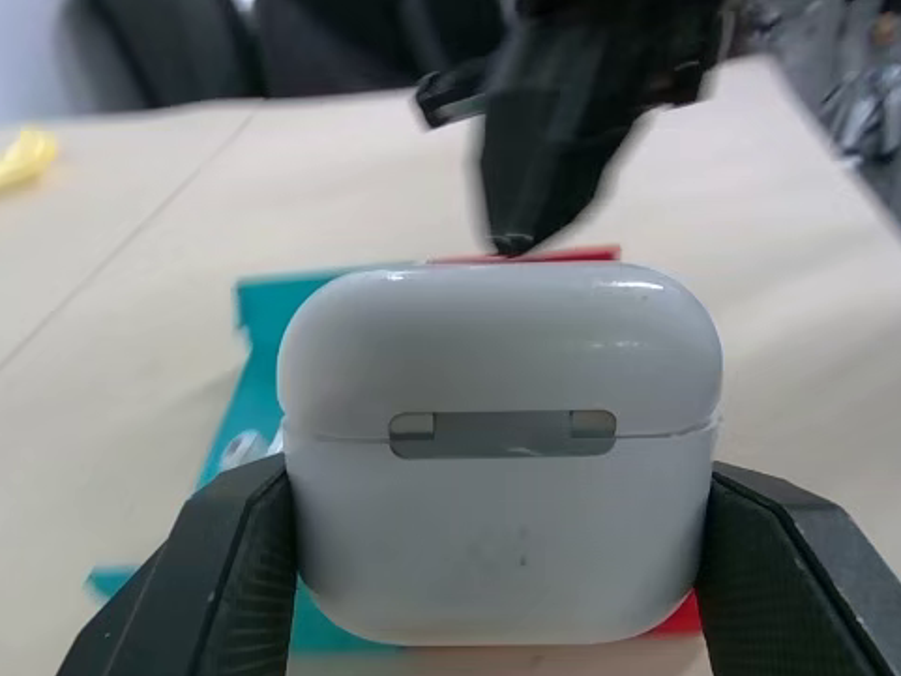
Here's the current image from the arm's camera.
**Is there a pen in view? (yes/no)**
No

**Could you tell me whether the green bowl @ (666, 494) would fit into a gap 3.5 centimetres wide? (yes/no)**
No green bowl in view

